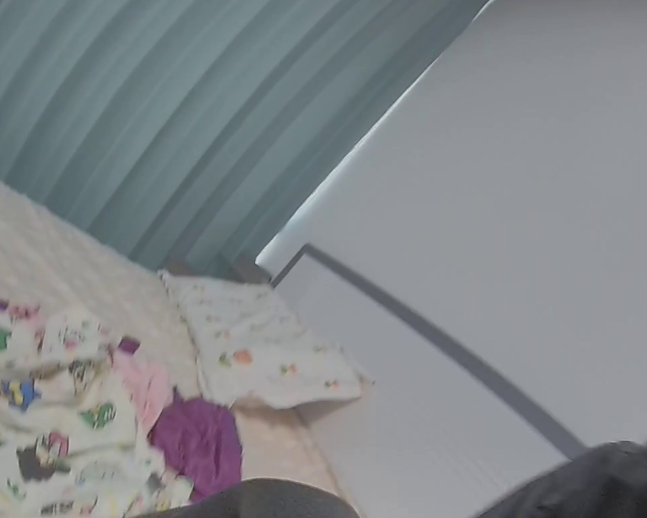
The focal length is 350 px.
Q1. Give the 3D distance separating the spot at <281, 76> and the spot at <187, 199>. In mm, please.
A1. 688 mm

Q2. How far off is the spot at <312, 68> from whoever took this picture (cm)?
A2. 159.5 cm

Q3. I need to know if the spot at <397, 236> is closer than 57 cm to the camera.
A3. nope

